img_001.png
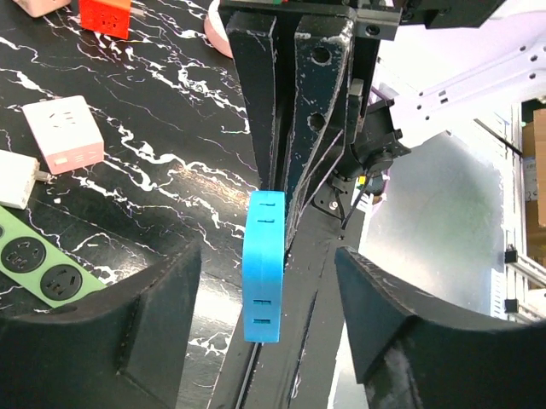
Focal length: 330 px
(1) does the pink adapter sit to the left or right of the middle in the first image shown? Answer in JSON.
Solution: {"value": "left"}
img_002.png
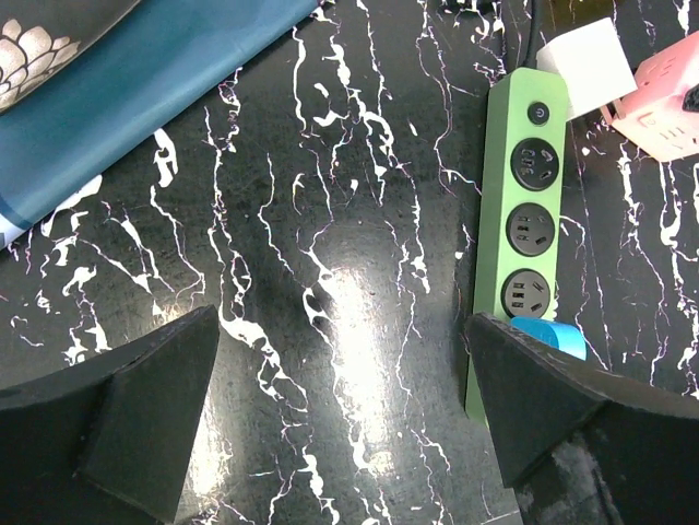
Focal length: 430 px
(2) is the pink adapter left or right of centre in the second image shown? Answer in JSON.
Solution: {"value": "right"}
